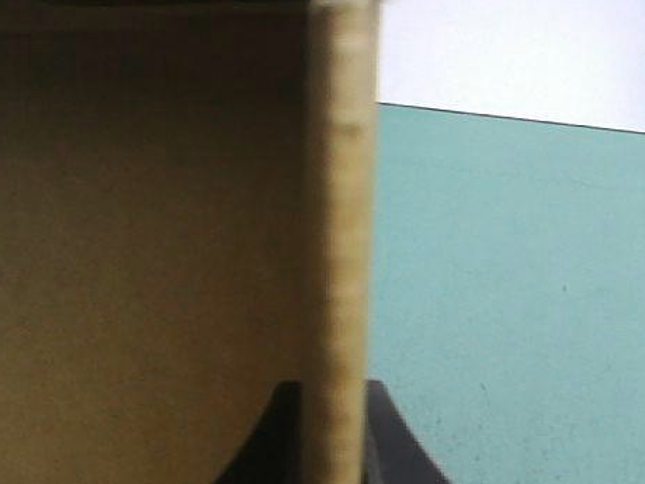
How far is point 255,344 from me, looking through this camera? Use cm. Approximately 17.8 cm
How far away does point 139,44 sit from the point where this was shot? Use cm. Approximately 17.1 cm
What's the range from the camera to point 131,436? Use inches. Approximately 7.3 in
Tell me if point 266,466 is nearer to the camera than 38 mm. Nope
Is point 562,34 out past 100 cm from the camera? Nope
